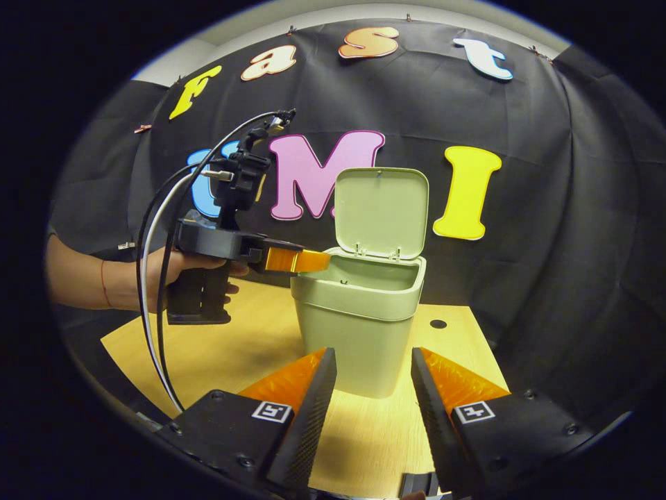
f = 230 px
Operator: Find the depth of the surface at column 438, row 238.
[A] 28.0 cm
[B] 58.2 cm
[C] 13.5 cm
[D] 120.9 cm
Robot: B
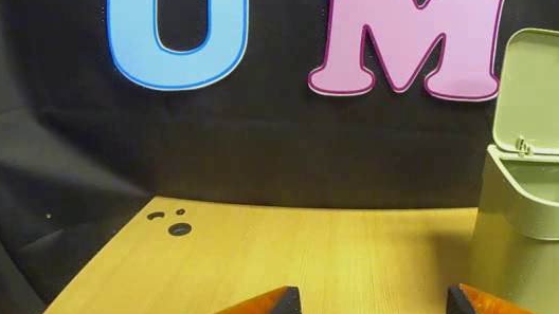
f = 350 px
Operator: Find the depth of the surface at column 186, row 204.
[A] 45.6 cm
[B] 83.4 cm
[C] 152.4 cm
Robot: B
